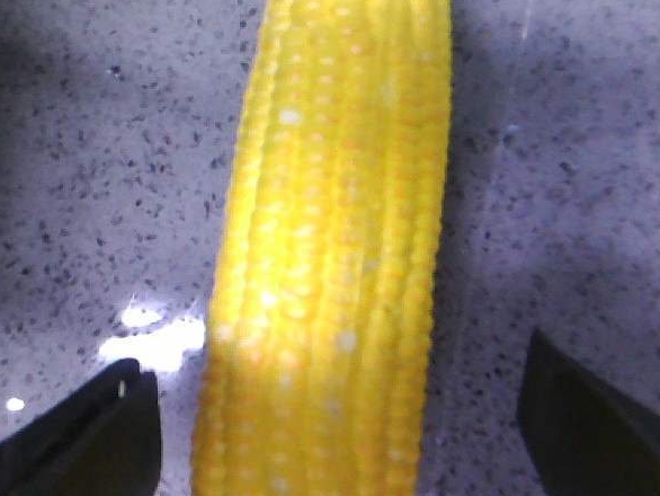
Relative to the camera, the surface at (654,423) sits at a depth of 0.083 m.
Relative to the camera, the surface at (614,422) sits at a depth of 0.084 m.
Relative to the camera, the surface at (651,316) sits at a depth of 0.149 m.
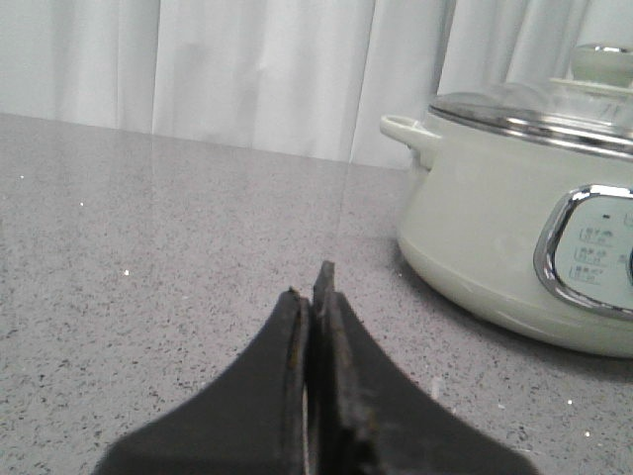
Relative to the camera, the surface at (56,76) sits at a depth of 0.729 m.
Relative to the camera, the surface at (143,263) sits at a depth of 0.359 m.
Relative to the camera, the surface at (602,383) sits at a depth of 0.294 m.
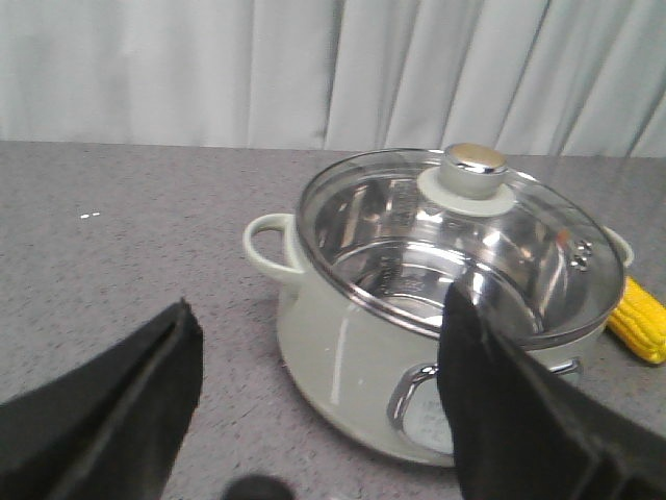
Relative to the camera, the surface at (545,76) sits at a depth of 0.775 m.
Relative to the camera, the surface at (233,416) sits at a depth of 0.381 m.
Relative to the camera, the surface at (66,301) sits at a depth of 0.456 m.
